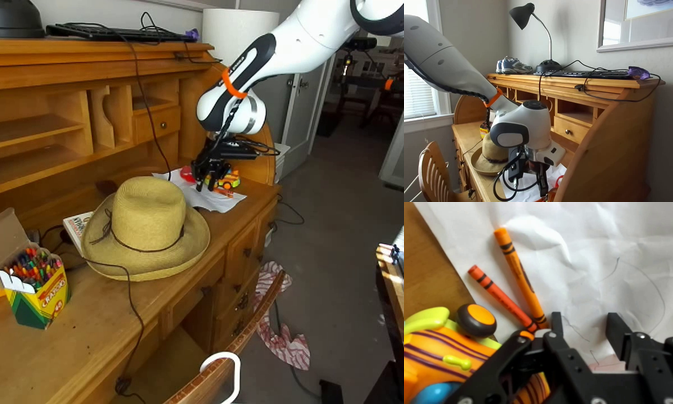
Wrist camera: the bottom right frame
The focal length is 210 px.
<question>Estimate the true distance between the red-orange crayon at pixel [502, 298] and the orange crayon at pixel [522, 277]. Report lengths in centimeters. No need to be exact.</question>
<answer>I get 2 centimeters.</answer>
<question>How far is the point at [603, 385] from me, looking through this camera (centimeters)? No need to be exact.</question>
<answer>Approximately 9 centimeters.</answer>
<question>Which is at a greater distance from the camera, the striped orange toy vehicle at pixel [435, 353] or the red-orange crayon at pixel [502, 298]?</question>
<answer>The red-orange crayon is further.</answer>
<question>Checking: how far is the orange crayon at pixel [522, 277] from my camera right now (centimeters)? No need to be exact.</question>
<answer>Roughly 14 centimeters.</answer>
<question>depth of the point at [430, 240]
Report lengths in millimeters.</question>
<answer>129 millimeters from the camera.</answer>
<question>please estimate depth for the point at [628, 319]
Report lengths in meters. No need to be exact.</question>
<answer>Its depth is about 0.17 meters.</answer>
